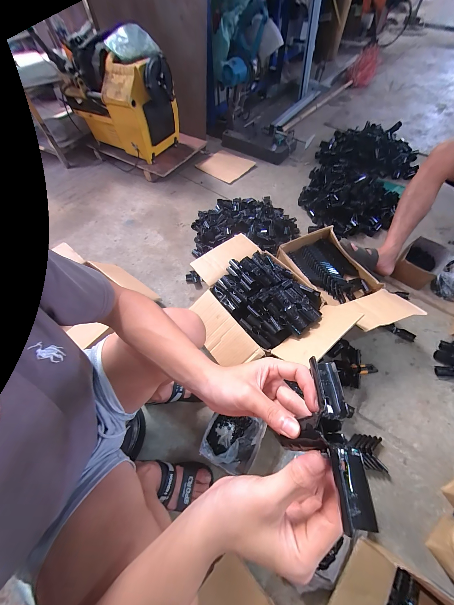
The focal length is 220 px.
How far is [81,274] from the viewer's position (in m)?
0.317

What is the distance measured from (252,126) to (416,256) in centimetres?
124.0

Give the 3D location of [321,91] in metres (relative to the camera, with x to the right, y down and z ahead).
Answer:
(0.743, -1.668, 1.748)

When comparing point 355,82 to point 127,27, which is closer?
point 127,27

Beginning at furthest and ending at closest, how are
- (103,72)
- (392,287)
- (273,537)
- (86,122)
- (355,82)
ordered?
(355,82) → (86,122) → (103,72) → (392,287) → (273,537)

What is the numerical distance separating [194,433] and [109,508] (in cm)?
36.3

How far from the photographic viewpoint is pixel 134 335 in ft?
1.134

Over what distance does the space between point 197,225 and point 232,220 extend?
0.180 m

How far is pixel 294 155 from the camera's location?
147.4 cm

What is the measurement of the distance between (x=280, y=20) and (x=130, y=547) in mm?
2889

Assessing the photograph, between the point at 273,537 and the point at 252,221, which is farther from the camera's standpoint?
the point at 252,221

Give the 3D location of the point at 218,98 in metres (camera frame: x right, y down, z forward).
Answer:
(-0.056, -1.308, 1.422)

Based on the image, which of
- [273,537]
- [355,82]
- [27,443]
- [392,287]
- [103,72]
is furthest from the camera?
[355,82]

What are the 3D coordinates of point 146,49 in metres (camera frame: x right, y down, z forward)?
(-0.362, -1.141, 1.000)

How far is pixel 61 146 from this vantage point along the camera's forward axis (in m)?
1.312

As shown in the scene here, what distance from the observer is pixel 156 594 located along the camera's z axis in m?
0.192

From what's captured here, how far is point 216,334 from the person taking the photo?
2.449 feet

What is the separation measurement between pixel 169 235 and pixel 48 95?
1767 mm

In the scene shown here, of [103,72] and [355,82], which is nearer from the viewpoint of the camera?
[103,72]

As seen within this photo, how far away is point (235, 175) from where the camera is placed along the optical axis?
1356 mm

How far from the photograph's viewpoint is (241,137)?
143.9 centimetres

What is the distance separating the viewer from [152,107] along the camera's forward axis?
3.541 feet

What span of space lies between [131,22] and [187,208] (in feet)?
2.746
